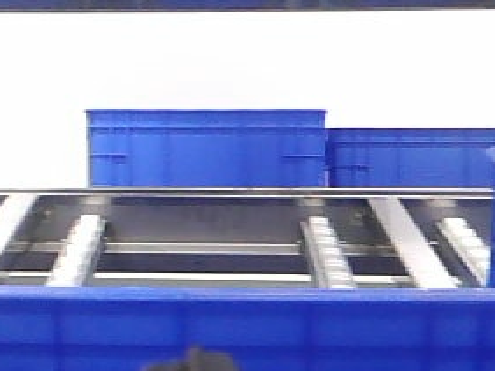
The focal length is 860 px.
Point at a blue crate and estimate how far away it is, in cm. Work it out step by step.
Position in the image: (136, 146)
Edge pixels: (90, 147), (323, 149)
Span in pixels = √((323 - 90)² + (149 - 147)²) = 233 px
Real span ≈ 36.2 cm
Distance = focal length · real span / span in pixels = 860 · 36.2 / 233 = 133.6 cm
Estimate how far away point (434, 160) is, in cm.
150.2
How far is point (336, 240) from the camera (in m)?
0.99
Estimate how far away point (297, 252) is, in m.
1.08
